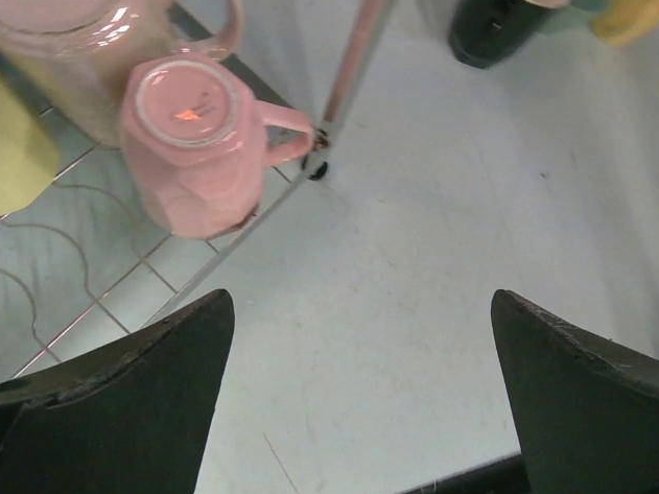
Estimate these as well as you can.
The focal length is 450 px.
Between the spot at (44,303) and the spot at (527,397), the one that comes first in depth is the spot at (527,397).
Between the spot at (643,94) and the spot at (575,260), the one that comes first in depth is the spot at (575,260).
Between the spot at (322,22) and the spot at (275,229), the one that comes first in depth is the spot at (275,229).
From where the picture was taken, the spot at (427,272) is about 40.3 cm away.
The spot at (275,229) and the spot at (427,272) are 14.1 cm apart.
The distance of the spot at (643,94) from the spot at (322,22) is about 39.9 cm.
